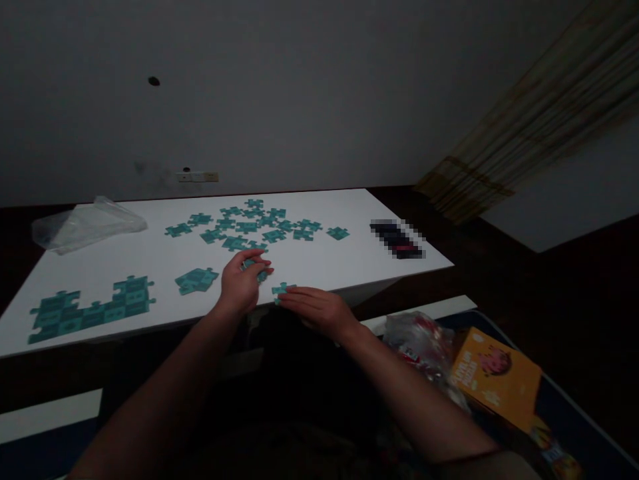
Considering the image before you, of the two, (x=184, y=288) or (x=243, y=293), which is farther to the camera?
(x=184, y=288)

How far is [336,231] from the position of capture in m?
0.574

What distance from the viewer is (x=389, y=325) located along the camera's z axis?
0.666 metres

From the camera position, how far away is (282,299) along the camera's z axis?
38.6cm

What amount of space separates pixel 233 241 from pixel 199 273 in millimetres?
129

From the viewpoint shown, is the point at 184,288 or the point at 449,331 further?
the point at 449,331

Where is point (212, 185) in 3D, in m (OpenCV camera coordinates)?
(-0.750, -0.507, 1.331)

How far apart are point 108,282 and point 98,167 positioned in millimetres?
1231

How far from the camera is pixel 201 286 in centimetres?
36.5

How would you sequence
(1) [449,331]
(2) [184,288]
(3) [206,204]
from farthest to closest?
(1) [449,331]
(3) [206,204]
(2) [184,288]

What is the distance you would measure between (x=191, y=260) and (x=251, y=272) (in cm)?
17.6

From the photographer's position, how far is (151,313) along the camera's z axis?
0.317 m

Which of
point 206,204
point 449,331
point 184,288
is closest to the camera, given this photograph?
point 184,288

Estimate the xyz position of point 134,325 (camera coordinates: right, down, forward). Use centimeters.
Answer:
(-30.4, 18.7, 29.9)

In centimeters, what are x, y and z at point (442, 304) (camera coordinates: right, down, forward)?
(42.3, 29.7, 80.2)

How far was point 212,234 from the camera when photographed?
47.6cm

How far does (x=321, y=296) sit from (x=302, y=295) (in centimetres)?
3.5

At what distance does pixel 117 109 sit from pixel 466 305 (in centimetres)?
204.7

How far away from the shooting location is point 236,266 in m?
0.351

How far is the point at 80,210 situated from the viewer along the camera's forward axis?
1.408ft

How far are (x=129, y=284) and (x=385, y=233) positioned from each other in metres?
0.611

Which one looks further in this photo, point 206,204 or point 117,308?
point 206,204

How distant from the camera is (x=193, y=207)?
52.2 centimetres
